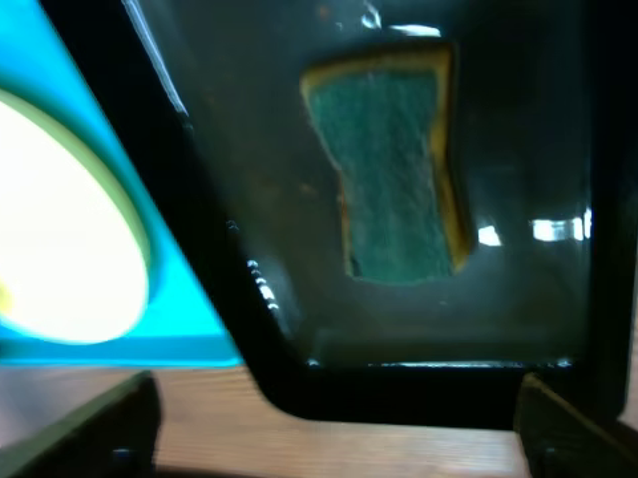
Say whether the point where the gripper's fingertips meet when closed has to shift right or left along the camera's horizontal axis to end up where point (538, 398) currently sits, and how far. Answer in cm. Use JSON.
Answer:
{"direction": "right", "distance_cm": 4.0}

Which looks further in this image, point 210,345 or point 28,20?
point 210,345

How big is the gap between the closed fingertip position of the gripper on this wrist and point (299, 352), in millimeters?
192

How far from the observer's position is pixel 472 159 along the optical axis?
18.1 cm

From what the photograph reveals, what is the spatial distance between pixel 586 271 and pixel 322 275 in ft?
0.430

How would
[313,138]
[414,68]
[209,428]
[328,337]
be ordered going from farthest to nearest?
[209,428]
[328,337]
[313,138]
[414,68]

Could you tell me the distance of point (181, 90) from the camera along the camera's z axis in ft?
0.657

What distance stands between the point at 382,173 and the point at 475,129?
4.2 centimetres

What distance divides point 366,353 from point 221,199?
128 mm

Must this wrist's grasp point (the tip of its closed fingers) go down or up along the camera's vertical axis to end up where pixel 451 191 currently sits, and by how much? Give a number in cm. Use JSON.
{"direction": "up", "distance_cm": 5.5}

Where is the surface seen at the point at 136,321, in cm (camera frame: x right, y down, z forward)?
(-12.8, 5.8, 30.7)

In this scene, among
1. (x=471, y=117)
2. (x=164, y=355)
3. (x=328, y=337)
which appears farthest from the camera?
(x=164, y=355)

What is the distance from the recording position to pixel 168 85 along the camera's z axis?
20.0 centimetres

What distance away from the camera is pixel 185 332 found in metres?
0.303

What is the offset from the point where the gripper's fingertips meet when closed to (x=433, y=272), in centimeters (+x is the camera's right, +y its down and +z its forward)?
(4.9, -1.9, 10.1)

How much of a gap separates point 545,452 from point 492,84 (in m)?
0.132

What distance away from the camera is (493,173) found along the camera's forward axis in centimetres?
18.2

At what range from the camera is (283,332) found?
27.4cm

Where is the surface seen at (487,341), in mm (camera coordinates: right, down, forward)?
(94, 57, 236)

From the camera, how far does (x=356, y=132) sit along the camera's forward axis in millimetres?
167

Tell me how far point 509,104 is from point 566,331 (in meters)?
0.125

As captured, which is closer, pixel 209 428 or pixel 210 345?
pixel 210 345

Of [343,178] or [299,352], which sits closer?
[343,178]

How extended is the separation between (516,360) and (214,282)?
172 mm

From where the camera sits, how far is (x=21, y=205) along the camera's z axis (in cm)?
27.0

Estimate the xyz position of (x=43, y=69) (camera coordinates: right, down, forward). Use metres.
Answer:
(-0.134, -0.083, 0.214)

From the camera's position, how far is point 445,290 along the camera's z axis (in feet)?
0.734
